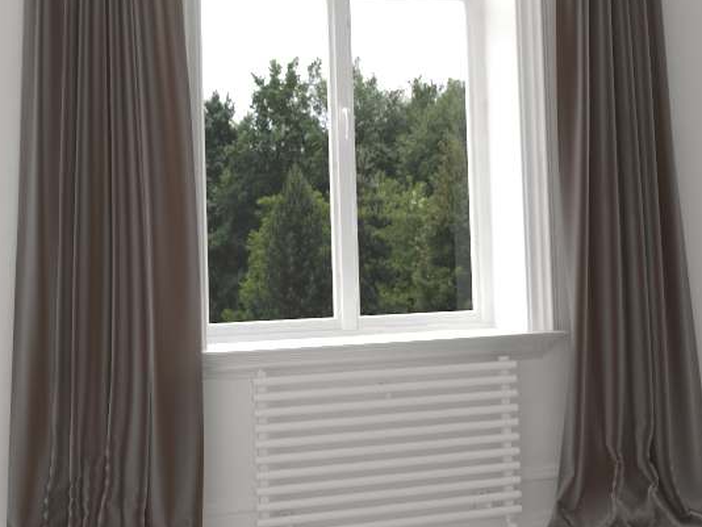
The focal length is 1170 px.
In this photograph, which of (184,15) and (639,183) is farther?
(639,183)

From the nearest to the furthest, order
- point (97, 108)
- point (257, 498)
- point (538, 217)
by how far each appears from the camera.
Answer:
1. point (97, 108)
2. point (257, 498)
3. point (538, 217)

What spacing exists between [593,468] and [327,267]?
1153 millimetres

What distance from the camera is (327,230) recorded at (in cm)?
417

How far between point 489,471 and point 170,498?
1.04 meters

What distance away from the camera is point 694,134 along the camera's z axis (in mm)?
4214

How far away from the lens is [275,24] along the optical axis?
13.5ft

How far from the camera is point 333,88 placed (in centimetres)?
416

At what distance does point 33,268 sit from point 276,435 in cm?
92

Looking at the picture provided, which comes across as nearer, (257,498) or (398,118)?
(257,498)

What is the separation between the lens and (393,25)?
13.9 ft

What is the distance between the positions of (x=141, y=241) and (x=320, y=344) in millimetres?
665

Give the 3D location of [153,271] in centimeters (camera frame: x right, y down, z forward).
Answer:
(-58, 2, 349)

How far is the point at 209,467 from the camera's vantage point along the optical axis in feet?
12.1

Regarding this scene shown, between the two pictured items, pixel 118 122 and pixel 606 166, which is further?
pixel 606 166

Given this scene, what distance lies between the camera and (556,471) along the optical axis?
402 centimetres

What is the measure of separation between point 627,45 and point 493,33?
52 centimetres

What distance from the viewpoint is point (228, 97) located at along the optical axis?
13.4 feet

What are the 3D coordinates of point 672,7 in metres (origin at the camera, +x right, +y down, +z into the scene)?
(1.18, -0.94, 4.19)

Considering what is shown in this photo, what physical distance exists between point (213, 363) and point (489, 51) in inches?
61.5

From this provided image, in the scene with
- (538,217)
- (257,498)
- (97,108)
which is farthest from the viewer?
(538,217)

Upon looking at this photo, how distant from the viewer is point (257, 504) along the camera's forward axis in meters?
3.62

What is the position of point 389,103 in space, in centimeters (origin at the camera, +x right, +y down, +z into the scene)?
(14, -59, 425)
